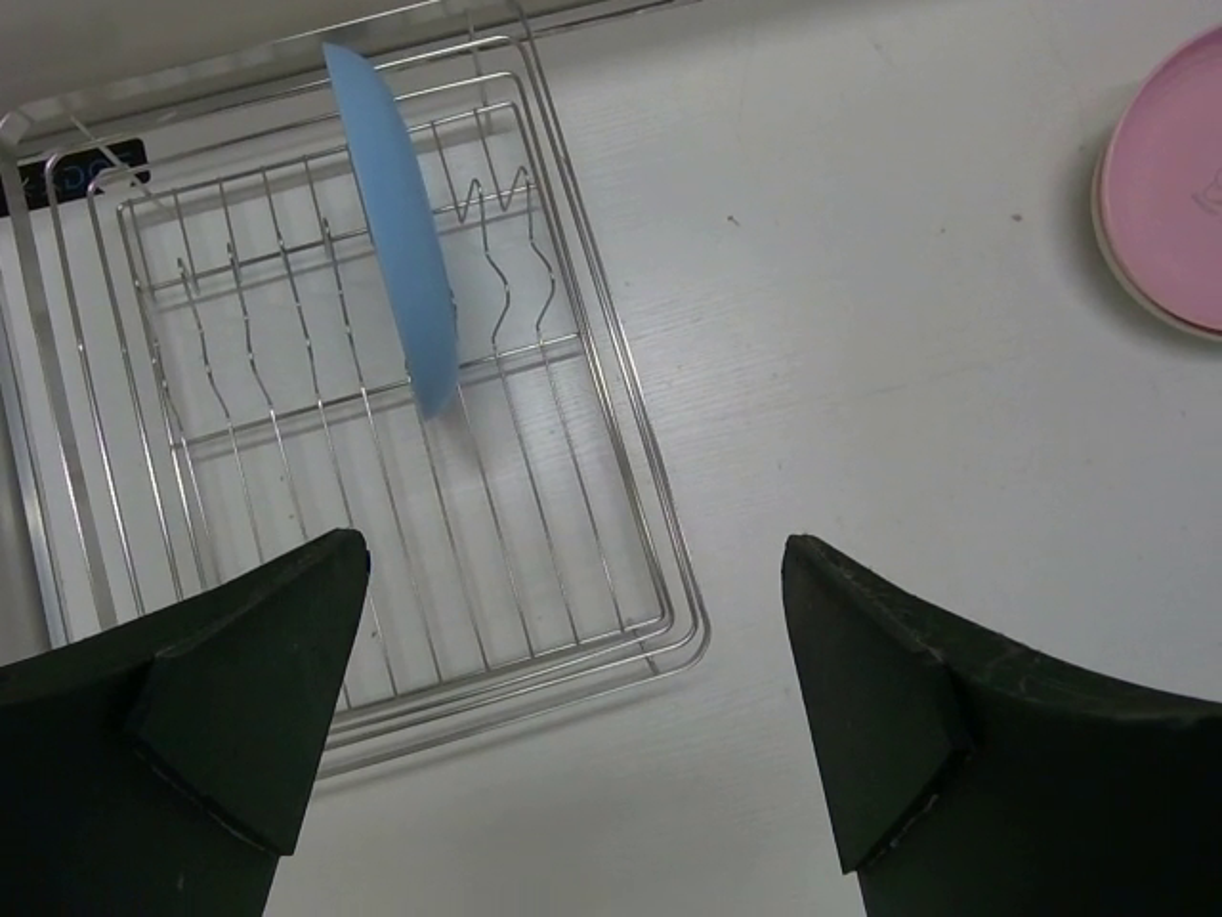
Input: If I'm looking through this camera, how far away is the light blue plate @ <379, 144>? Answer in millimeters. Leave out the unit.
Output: 321
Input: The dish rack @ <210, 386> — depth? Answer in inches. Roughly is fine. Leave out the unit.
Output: 20
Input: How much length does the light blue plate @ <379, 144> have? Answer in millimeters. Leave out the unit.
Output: 167
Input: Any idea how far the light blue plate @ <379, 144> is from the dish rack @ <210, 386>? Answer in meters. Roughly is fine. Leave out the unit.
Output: 0.27
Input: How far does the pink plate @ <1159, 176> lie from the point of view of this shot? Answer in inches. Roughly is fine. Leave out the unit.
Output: 21
